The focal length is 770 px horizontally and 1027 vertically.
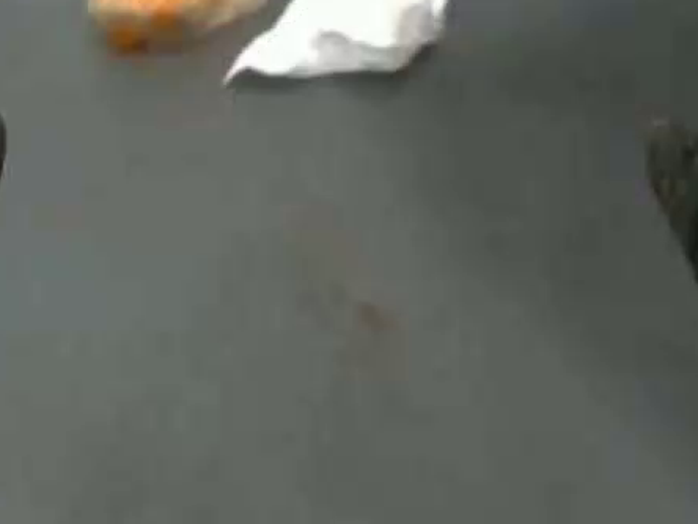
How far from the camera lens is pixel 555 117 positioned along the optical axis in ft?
1.16

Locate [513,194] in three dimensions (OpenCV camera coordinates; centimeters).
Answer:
(6.5, -2.1, 31.8)

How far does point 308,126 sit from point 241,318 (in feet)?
0.34

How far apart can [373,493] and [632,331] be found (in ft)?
0.33

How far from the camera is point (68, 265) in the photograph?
302 millimetres

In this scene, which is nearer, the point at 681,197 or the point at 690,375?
the point at 681,197

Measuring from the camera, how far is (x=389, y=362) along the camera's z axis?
26.3cm

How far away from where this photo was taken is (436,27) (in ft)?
1.31

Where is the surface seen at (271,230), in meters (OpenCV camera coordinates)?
(-0.032, -0.010, 0.311)

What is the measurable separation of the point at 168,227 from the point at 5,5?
25.2 cm

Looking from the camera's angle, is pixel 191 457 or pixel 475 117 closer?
pixel 191 457

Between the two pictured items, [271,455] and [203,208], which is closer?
[271,455]

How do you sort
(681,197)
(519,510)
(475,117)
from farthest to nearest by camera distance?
1. (475,117)
2. (519,510)
3. (681,197)

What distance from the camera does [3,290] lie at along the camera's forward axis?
294 mm

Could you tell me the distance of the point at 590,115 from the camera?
1.156 feet

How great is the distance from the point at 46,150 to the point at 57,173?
0.83 inches

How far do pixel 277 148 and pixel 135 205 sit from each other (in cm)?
6.7

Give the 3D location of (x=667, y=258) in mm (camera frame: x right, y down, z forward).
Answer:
(113, -2, 290)

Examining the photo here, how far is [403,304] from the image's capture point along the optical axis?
0.919 ft

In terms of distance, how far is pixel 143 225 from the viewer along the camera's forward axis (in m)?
0.32

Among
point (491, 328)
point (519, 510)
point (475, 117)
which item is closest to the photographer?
point (519, 510)

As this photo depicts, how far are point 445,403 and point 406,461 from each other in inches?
0.87

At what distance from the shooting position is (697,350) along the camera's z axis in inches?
10.32
